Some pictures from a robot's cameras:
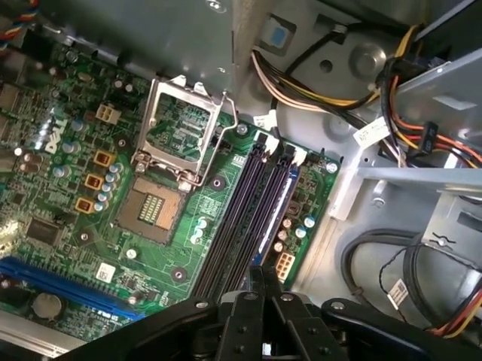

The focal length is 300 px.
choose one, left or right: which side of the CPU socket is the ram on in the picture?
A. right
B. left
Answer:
A
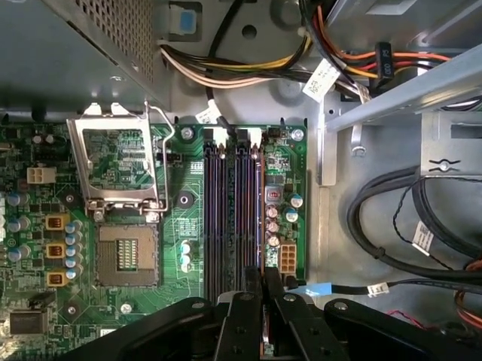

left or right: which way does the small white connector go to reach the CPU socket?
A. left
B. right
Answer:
A
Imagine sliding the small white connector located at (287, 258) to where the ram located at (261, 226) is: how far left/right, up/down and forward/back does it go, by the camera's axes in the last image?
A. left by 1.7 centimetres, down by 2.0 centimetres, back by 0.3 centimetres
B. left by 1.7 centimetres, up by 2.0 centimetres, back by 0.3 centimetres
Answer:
B
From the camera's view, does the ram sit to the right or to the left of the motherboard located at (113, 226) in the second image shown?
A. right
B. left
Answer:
A
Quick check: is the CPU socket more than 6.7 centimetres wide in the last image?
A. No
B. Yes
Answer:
A
